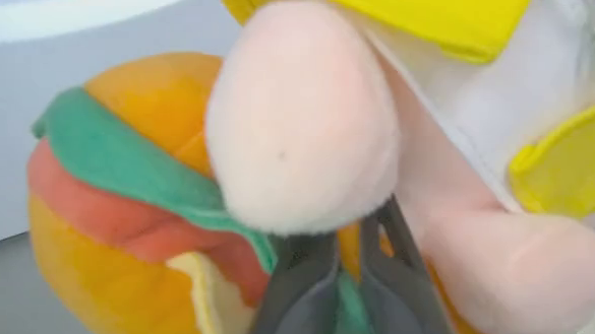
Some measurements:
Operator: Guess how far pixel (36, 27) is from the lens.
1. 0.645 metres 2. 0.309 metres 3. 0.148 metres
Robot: 2
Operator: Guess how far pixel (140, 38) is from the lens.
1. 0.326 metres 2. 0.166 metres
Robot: 1
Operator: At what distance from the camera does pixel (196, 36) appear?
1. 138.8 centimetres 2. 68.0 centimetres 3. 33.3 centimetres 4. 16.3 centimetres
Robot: 3
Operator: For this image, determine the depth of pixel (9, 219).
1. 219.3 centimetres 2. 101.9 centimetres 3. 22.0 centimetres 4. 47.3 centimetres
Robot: 4
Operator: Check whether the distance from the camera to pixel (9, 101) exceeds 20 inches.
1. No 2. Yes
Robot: 1
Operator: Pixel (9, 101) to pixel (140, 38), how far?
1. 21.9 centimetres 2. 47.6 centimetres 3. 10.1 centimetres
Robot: 3
